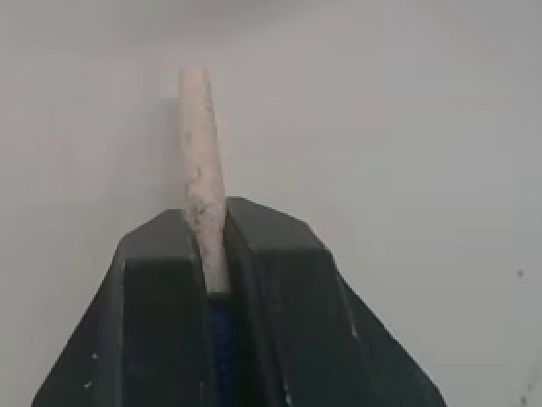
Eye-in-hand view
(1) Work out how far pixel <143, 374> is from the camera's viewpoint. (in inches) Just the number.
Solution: 2.6
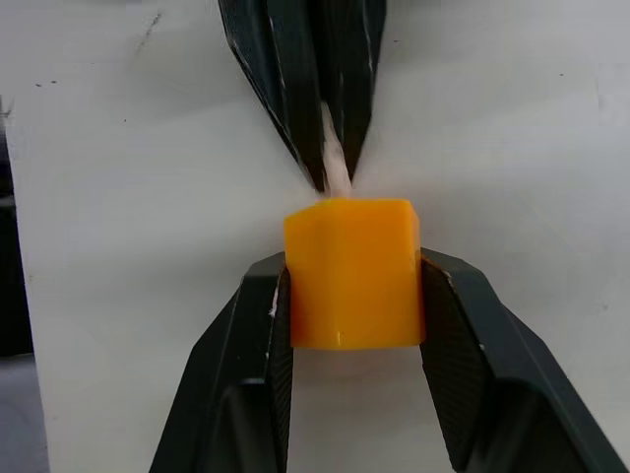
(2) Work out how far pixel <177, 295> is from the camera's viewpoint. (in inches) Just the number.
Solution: 4.0
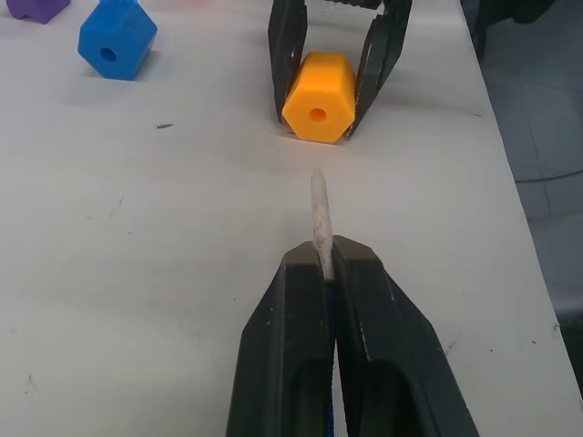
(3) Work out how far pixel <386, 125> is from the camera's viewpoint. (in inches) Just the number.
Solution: 7.0
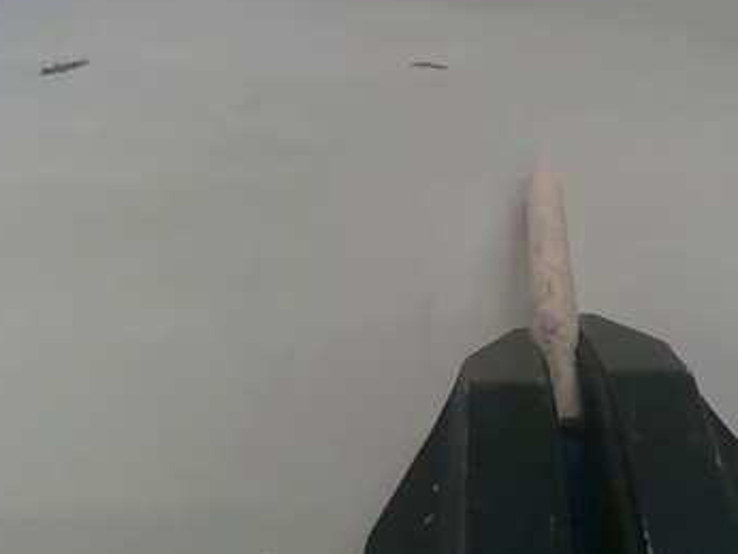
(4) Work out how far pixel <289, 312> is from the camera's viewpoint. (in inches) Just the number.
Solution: 4.5
